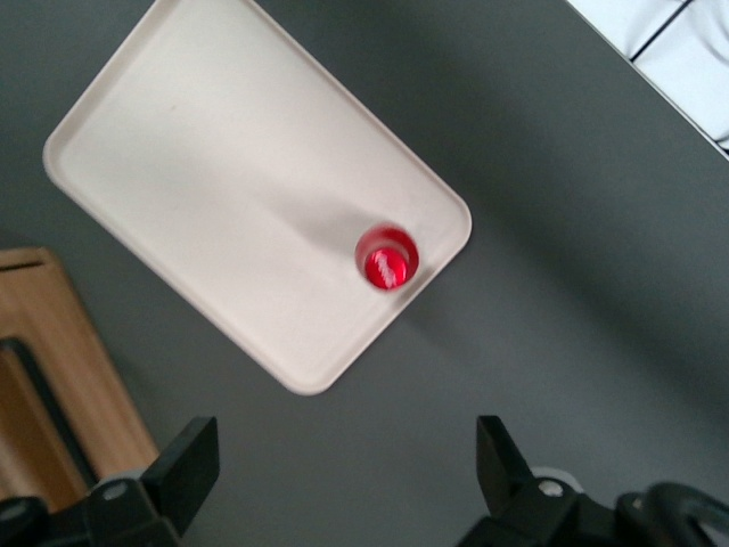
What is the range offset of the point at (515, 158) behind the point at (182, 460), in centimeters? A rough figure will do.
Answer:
Around 32 cm.
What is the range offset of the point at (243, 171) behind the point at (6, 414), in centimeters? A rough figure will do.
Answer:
Around 10 cm.
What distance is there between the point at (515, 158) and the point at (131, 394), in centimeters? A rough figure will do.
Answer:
Around 48 cm.
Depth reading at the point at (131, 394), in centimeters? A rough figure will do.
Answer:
Around 48 cm.
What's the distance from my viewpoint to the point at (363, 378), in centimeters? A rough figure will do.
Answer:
Around 48 cm.
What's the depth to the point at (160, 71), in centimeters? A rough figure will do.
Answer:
Around 43 cm.
